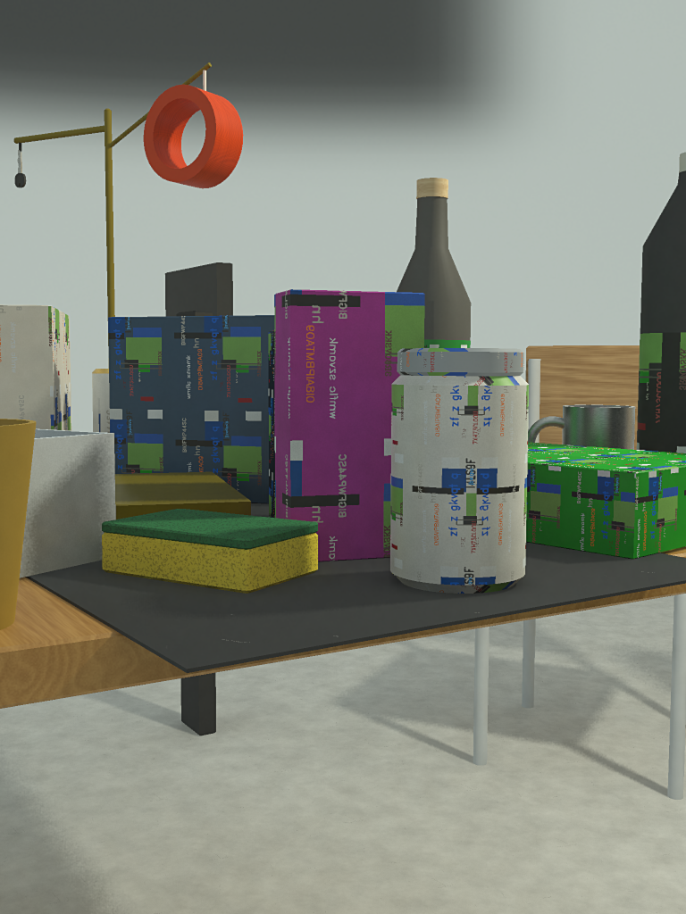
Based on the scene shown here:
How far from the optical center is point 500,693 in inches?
98.17

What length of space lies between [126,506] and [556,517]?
29.8cm

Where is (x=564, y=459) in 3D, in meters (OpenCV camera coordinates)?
(0.161, 0.002, 0.739)

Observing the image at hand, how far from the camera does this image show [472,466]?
54.5 cm

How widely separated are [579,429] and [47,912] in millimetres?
1098

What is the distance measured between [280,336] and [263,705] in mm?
1882

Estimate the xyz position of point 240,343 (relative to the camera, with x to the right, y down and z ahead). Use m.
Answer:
(-0.091, -0.102, 0.906)

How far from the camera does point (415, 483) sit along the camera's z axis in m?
0.56

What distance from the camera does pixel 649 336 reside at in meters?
0.89

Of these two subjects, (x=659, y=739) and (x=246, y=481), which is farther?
(x=659, y=739)

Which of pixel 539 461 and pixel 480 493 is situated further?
pixel 539 461

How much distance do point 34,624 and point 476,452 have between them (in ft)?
0.80

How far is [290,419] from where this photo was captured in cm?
63.0

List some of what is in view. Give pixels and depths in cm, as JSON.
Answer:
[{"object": "box", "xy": [339, 411], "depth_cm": 64.0}, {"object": "sponge", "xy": [211, 549], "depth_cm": 56.4}]

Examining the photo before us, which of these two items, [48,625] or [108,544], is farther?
[108,544]

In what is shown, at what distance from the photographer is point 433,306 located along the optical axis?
3.069ft

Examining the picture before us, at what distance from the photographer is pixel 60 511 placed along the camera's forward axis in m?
0.62

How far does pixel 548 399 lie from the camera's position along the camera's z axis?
7.622 feet
